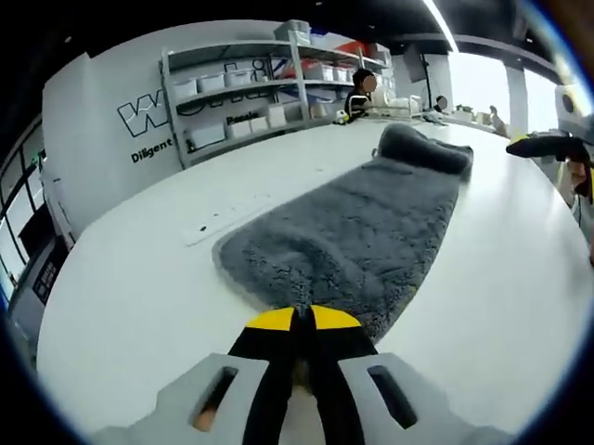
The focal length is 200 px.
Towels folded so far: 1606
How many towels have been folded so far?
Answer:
1606 towels
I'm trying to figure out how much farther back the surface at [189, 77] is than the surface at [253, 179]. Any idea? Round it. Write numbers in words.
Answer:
Forty-eight inches.
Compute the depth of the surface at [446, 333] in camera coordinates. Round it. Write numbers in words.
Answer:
Three inches.
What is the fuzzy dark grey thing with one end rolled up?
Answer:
A towel
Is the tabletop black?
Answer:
No, it's white.
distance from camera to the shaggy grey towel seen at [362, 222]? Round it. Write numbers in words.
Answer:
Seven inches.
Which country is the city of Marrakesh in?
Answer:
Marrakesh is in Morocco.
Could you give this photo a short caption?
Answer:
Gripper over a partly rolled towel
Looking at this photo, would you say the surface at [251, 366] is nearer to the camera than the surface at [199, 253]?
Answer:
Yes.
